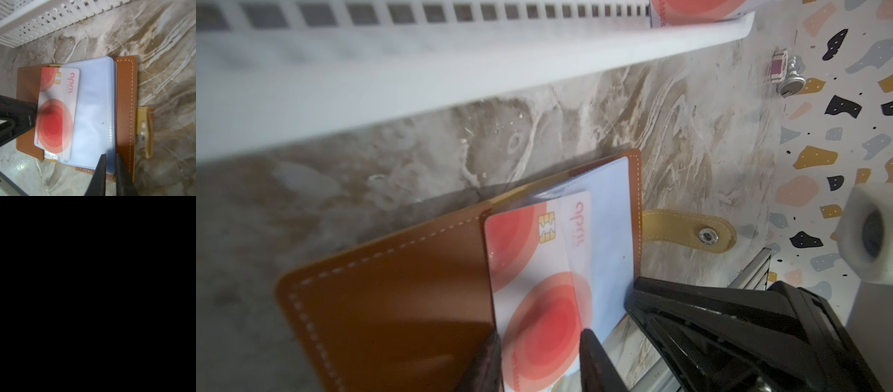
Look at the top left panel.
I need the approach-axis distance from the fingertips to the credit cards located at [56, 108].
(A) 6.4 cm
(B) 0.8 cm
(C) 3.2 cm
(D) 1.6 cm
(C) 3.2 cm
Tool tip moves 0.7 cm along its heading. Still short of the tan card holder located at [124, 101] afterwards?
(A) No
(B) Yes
(B) Yes
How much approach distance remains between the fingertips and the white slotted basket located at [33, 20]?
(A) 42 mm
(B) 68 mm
(B) 68 mm
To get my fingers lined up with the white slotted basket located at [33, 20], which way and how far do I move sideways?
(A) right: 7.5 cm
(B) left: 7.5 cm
(B) left: 7.5 cm
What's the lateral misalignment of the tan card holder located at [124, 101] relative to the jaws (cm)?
Right: 1.2 cm
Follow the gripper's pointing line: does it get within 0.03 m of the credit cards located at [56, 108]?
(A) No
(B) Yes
(A) No
